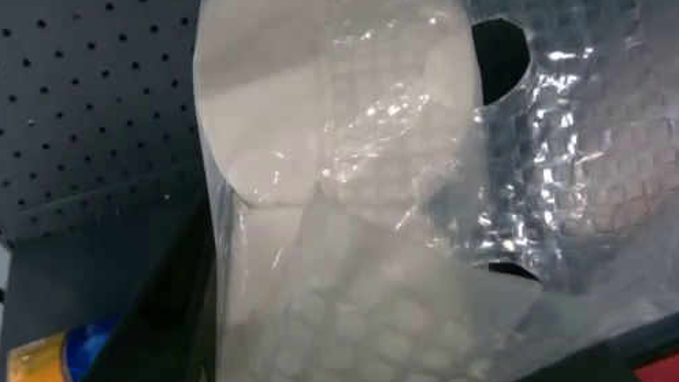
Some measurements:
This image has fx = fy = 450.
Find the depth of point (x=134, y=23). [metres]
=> 0.335 metres.
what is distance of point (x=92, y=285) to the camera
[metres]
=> 0.395 metres.
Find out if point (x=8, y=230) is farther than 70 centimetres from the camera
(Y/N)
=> N.
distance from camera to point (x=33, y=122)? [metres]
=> 0.352 metres.
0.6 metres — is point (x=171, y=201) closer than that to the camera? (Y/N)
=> Y.
